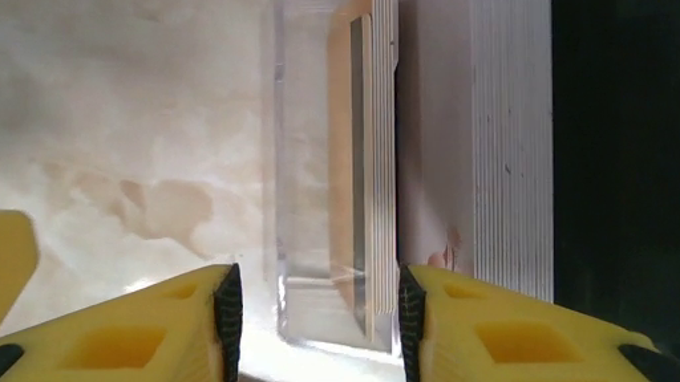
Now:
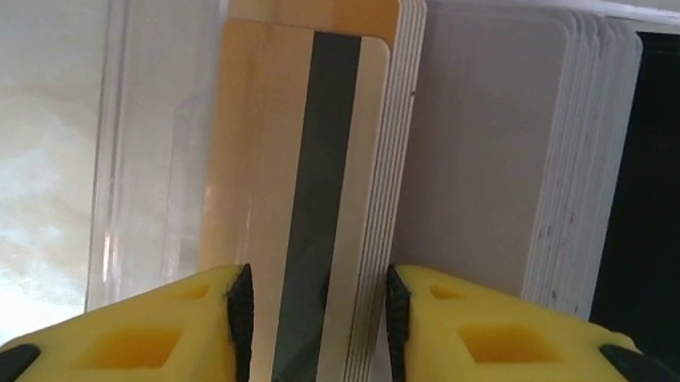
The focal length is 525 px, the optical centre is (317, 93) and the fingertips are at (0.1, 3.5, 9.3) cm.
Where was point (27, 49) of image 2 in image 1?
[230, 73]
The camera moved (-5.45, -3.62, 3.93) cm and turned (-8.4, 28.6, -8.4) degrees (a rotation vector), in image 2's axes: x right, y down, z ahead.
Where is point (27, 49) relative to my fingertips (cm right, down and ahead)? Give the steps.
In image 1: (230, 73)
Lens distortion: small
With the camera's turn undone = (230, 73) rotated by (8.4, -28.6, 8.4) degrees = (-86, -61)
Parallax in x = -86 − 27 = -113 px
Pixels from centre = -86 − 317 = -403 px
Depth = (focal length × move right − pixels from centre × move ahead) ÷ parallax = (525 × (-5.45) − (-403) × 3.93) ÷ (-113) = (-2861.25 − (-1583.79)) ÷ (-113) = -1277.46 ÷ (-113) = 11.3 cm
Right of the camera = (x − centre x) × depth ÷ focal length = (27 − 317) × 11.3 ÷ 525 = -6.2 cm
Down from the camera = (y − centre y) × depth ÷ focal length = (49 − 93) × 11.3 ÷ 525 = -0.9 cm
Offset = (right, down, depth) − fingertips = (-6.2, -0.9, 11.3) − (0.1, 3.5, 9.3) = (-6.3, -4.4, 2.0) cm
Would closing now pinch that exact spot? no
